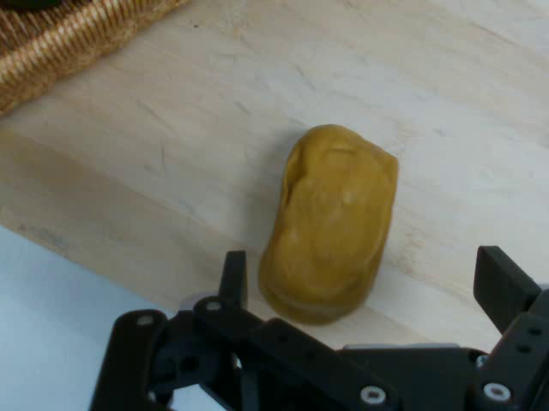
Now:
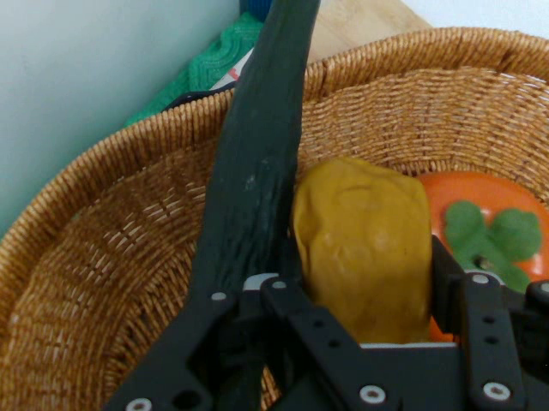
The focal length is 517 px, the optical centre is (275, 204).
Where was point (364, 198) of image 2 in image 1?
moved
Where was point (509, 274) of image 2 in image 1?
out of view
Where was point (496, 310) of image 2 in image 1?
on the gripper
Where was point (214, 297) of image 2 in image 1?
on the gripper
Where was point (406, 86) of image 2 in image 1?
out of view
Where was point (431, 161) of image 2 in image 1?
out of view
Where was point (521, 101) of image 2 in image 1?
out of view
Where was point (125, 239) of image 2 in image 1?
out of view
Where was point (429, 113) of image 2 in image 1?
out of view
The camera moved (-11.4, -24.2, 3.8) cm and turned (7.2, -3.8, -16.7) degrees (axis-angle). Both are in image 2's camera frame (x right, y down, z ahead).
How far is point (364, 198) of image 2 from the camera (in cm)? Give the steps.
In image 1: it moved, so can't triangulate
Estimated depth: about 17.2 cm
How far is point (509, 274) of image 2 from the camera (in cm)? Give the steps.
In image 1: out of view, so can't triangulate
Estimated depth: about 22.3 cm
